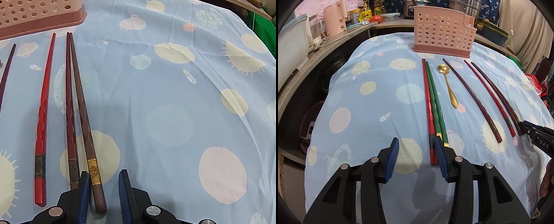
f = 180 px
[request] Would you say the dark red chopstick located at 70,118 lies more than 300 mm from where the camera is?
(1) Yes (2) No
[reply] 2
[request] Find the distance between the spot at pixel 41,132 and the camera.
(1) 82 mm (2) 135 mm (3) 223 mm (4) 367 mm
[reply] 2
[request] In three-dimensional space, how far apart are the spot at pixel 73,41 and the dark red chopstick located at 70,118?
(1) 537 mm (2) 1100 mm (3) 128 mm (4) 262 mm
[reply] 3
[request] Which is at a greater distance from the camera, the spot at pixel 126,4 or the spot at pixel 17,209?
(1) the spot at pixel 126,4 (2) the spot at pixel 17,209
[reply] 1
